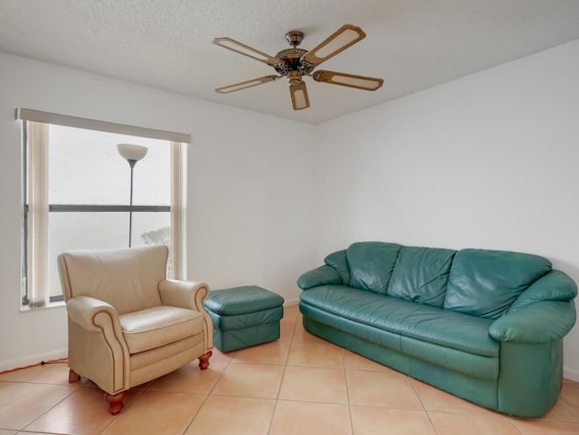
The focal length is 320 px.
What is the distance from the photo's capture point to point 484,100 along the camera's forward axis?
2.79 meters

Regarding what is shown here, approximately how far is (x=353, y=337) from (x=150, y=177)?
2.54 metres

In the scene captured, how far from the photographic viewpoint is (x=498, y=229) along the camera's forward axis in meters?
2.72

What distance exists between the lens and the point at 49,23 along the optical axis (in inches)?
82.2

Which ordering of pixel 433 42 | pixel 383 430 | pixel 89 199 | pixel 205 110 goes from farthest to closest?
pixel 205 110
pixel 89 199
pixel 433 42
pixel 383 430

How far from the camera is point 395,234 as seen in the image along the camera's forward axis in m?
3.53

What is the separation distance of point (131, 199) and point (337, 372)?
2.44 m

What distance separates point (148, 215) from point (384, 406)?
273 centimetres

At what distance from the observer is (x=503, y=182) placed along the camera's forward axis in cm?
269

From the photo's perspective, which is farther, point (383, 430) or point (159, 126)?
point (159, 126)

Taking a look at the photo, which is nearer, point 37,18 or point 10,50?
point 37,18

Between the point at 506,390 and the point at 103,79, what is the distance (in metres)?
3.88

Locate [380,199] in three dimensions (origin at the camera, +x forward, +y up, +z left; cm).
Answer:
(368, 21, -105)

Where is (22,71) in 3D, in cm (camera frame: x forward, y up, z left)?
(253, 116, 213)

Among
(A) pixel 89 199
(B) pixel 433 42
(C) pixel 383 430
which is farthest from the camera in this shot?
(A) pixel 89 199

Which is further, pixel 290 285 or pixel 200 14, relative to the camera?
pixel 290 285

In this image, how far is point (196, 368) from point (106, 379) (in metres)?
0.74

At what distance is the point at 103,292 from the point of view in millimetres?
2424

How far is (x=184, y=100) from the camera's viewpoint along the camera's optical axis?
336cm

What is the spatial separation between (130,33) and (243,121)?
1711mm

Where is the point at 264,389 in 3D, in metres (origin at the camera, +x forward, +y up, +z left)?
(2.22, -1.21, 0.18)

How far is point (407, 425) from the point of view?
185 centimetres

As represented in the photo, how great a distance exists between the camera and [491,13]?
6.51 feet
